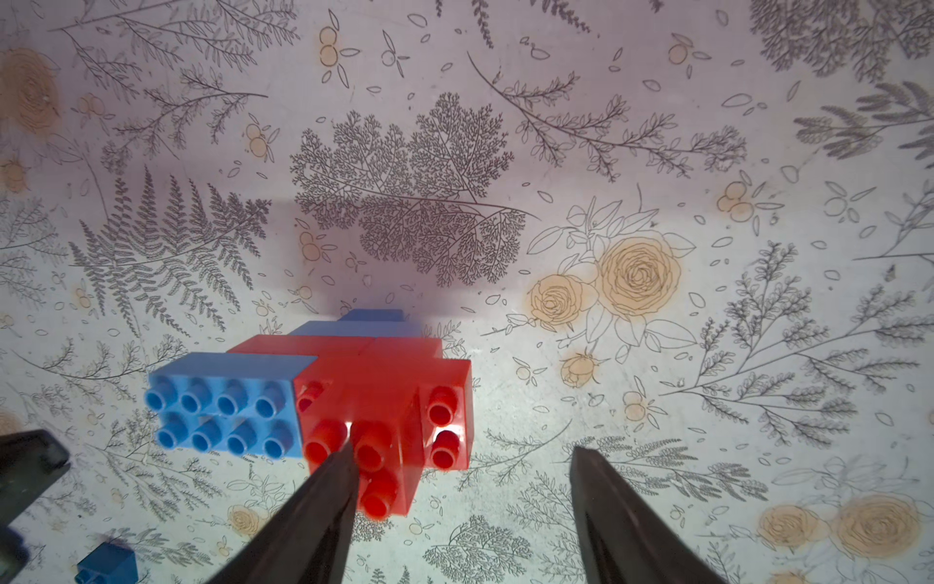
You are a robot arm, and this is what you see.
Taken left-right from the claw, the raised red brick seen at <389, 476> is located one inch to the left.
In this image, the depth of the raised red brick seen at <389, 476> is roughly four inches.
